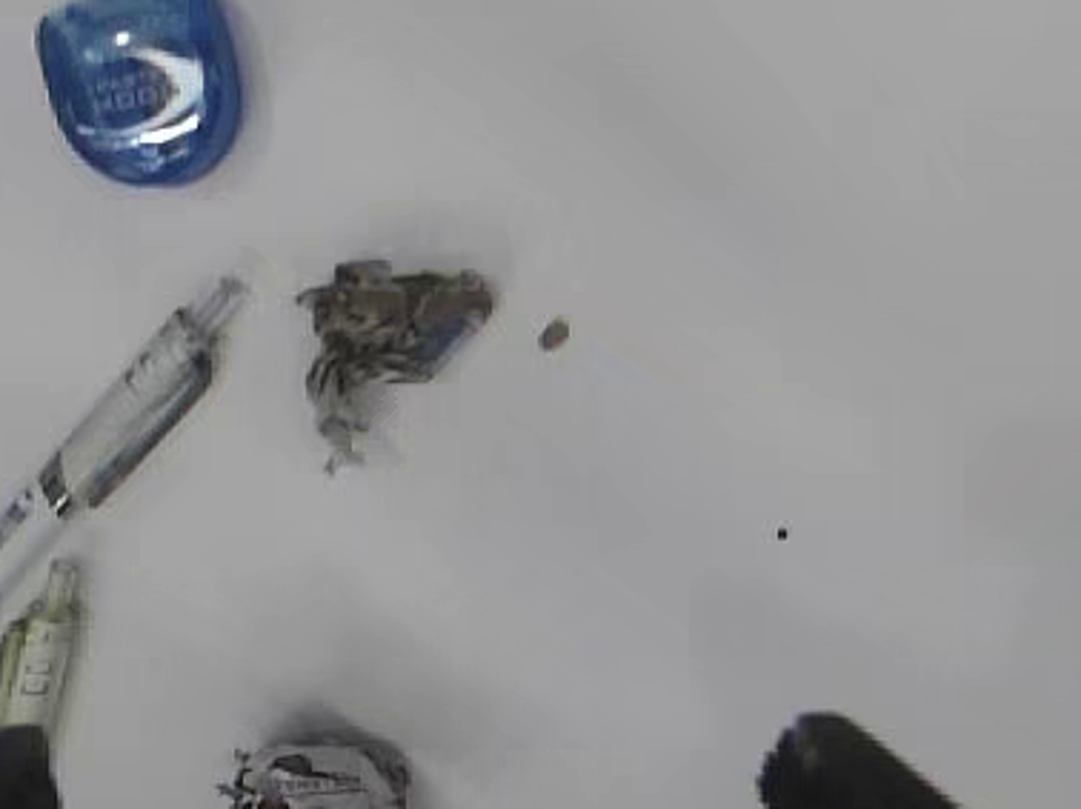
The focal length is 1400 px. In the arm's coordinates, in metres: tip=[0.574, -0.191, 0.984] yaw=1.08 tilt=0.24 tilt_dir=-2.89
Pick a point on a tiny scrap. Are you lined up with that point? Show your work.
Tiny scrap: at (387, 327)
Spot straight below the gripper: (532, 374)
Gap right in the picture ≈ -0.028 m
Gap up in the picture ≈ 0.012 m
Picture right, in the arm's axes = (cos(yaw), sin(yaw)) = (cos(1.08), sin(1.08)) = (0.471, 0.882)
Picture up, in the arm's axes = (-sin(yaw), cos(yaw)) = (-0.882, 0.471)
Move = gap right · picture right + gap up · picture up = -0.028 · (0.471, 0.882) + 0.012 · (-0.882, 0.471) = (-0.024, -0.019) m
Goal = tip + move = (0.574, -0.191) + (-0.024, -0.019) = (0.550, -0.210) m
Distance to move = √((-0.024)² + (-0.019)²) = 0.031 m
Lined up (within 0.02 m)? 0.031 ≥ 0.02, so no
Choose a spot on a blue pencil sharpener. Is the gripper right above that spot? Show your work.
Blue pencil sharpener: at (138, 55)
Spot straight below the gripper: (532, 374)
Gap right in the picture ≈ -0.077 m
Gap up in the picture ≈ 0.064 m
Picture right, in the arm's axes = (cos(yaw), sin(yaw)) = (cos(1.08), sin(1.08)) = (0.471, 0.882)
Picture up, in the arm's axes = (-sin(yaw), cos(yaw)) = (-0.882, 0.471)
Move = gap right · picture right + gap up · picture up = -0.077 · (0.471, 0.882) + 0.064 · (-0.882, 0.471) = (-0.093, -0.038) m
Goal = tip + move = (0.574, -0.191) + (-0.093, -0.038) = (0.481, -0.229) m
Distance to move = √((-0.093)² + (-0.038)²) = 0.100 m
Lined up (within 0.02 m)? 0.100 ≥ 0.02, so no
